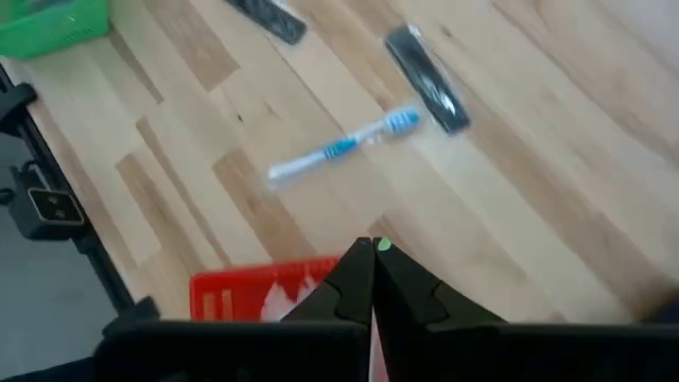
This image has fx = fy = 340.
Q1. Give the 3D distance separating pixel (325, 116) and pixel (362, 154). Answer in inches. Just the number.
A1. 2.2

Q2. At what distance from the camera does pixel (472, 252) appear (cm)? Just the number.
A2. 31.0

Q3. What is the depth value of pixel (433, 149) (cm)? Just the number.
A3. 33.2

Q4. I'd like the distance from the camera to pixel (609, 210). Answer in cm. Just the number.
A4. 30.0

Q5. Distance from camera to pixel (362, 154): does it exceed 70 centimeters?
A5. no

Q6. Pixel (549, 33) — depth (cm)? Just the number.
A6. 33.7

